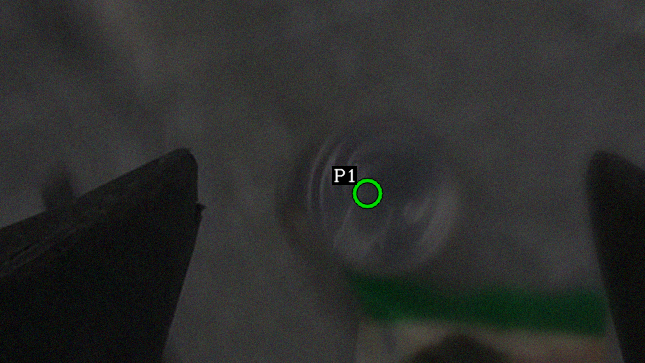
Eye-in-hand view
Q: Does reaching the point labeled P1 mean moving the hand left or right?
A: Left
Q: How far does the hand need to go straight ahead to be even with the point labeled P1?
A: Approximately 3.1 in
